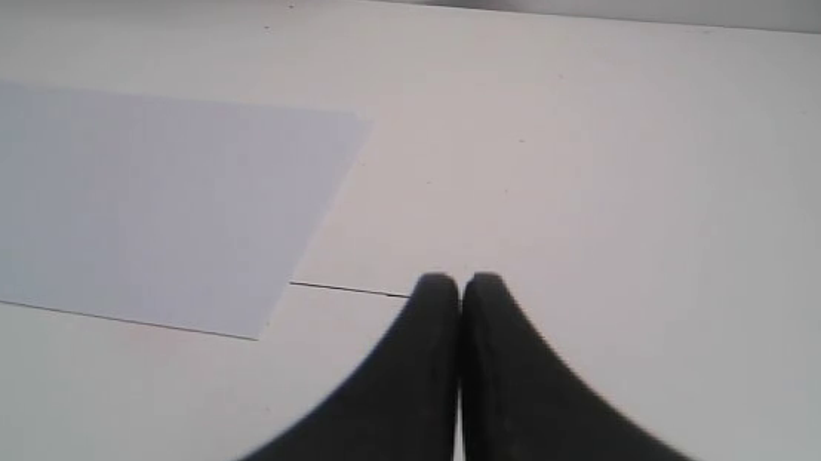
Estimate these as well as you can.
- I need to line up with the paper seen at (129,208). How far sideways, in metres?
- Around 0.183 metres to the left.
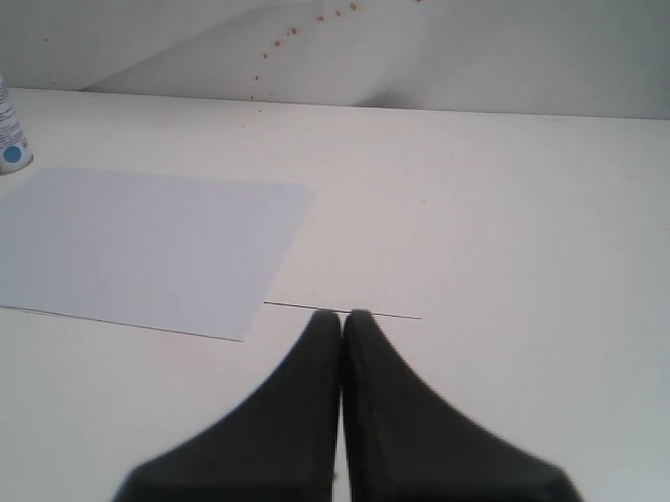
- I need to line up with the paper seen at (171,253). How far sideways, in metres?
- Around 0.135 metres to the left.
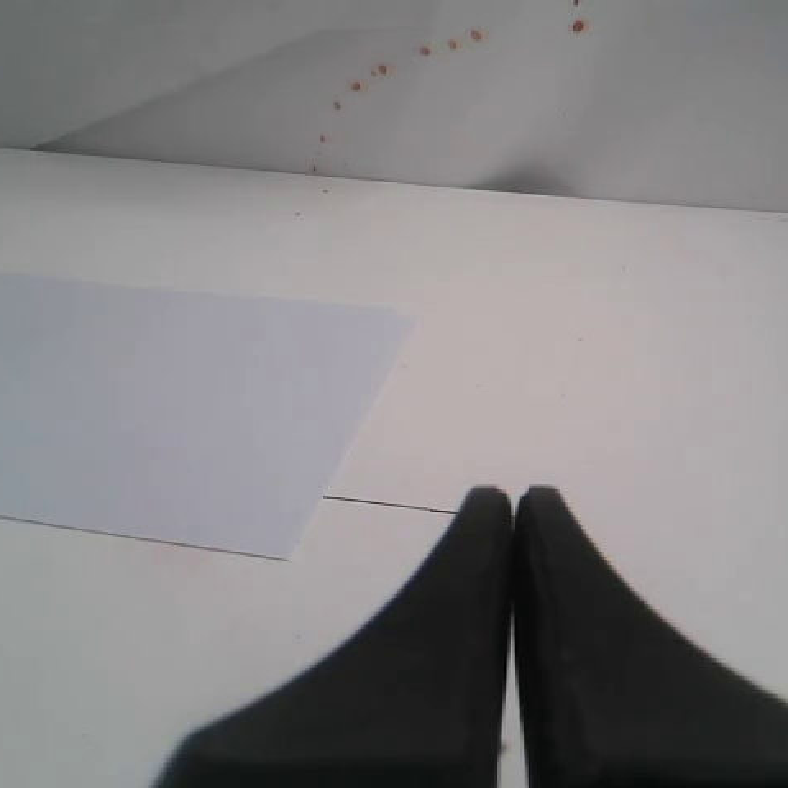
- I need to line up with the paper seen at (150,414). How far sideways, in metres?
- Around 0.181 metres to the left.
